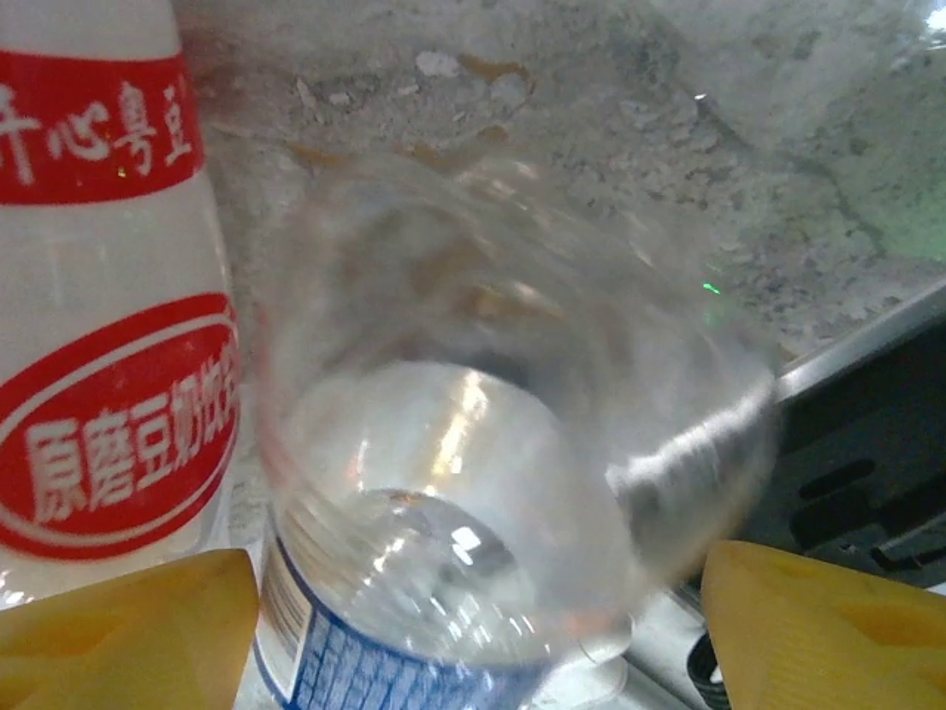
If I wanted my jaws lined up with the white bottle seen at column 120, row 413, how far would I slide sideways? Tell me briefly.
4.6 cm left.
